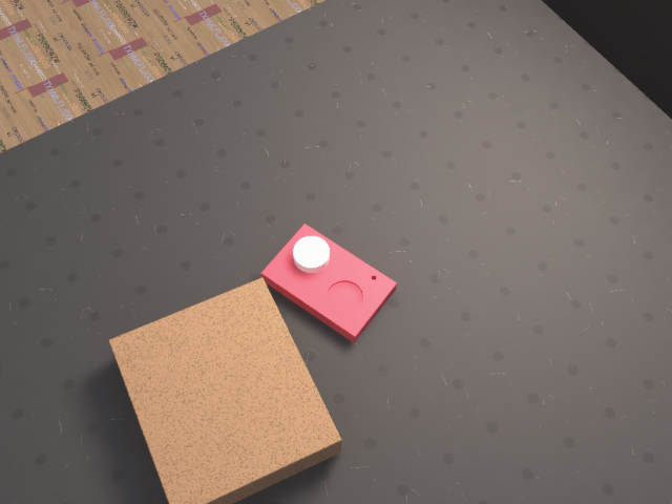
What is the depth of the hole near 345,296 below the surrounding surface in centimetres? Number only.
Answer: 0.4
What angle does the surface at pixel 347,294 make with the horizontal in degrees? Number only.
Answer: 0
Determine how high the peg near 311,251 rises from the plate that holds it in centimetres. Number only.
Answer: 1.3
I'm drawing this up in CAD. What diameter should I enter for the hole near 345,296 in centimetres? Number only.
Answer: 4.2
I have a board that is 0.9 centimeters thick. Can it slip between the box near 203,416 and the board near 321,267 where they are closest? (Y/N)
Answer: Y
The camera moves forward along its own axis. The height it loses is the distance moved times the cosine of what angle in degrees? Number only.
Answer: 29
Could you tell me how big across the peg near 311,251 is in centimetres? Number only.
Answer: 4.2
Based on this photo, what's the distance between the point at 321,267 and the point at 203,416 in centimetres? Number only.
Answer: 22.2
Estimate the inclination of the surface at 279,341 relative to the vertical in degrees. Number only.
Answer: 90
